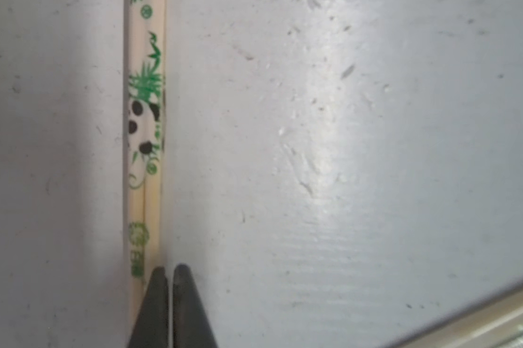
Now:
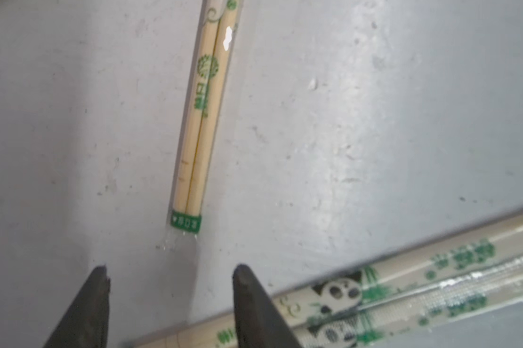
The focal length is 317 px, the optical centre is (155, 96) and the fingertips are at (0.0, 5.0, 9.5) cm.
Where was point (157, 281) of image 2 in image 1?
out of view
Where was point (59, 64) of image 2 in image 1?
out of view
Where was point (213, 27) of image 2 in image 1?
[138, 193]
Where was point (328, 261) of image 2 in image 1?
out of view
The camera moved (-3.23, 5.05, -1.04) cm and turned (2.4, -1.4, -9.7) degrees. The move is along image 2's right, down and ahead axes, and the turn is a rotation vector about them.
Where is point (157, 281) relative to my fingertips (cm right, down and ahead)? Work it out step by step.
In image 1: out of view, so can't triangulate
Depth: about 12.8 cm
Right of the camera: about 0.0 cm
Down from the camera: about 7.0 cm
Offset = (right, down, depth) - fingertips = (0.0, 7.0, 12.8) - (0.0, 5.0, 9.5) = (0.0, 2.0, 3.3) cm
Between the fingers? no
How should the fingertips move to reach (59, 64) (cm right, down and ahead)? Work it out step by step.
In image 1: out of view, so can't triangulate
Depth: about 12.3 cm
Right of the camera = (x - centre x) * depth / focal length = (59 - 155) * 12.3 / 317 = -3.7 cm
Down from the camera = (y - centre y) * depth / focal length = (64 - 96) * 12.3 / 317 = -1.2 cm
Offset = (right, down, depth) - fingertips = (-3.7, -1.2, 12.3) - (0.0, 5.0, 9.5) = (-3.7, -6.2, 2.8) cm
Between the fingers? no
